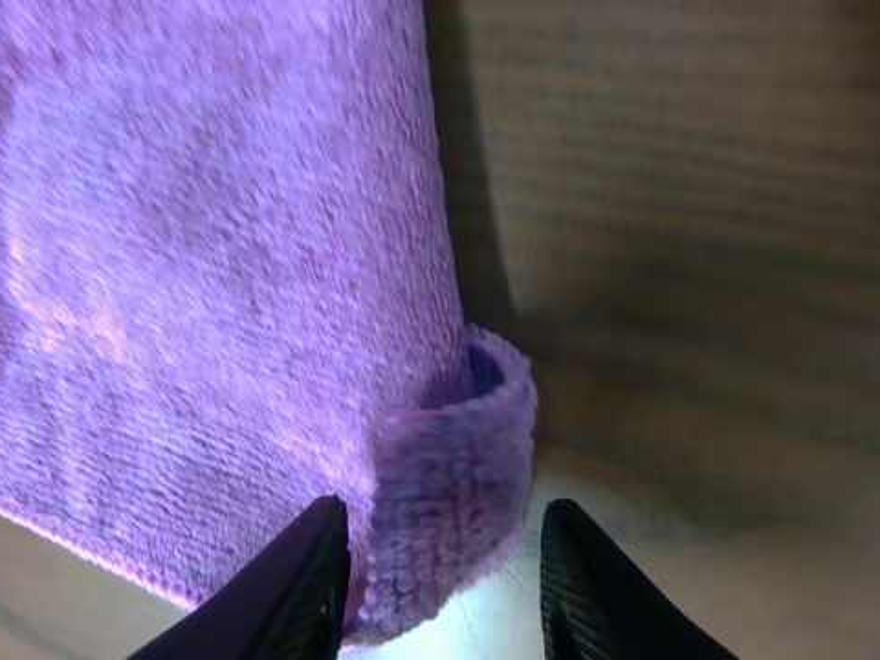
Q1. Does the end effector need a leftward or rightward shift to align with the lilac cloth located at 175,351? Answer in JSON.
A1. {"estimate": "left"}

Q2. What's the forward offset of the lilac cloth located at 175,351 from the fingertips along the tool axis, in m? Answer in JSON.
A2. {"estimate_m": 0.032}

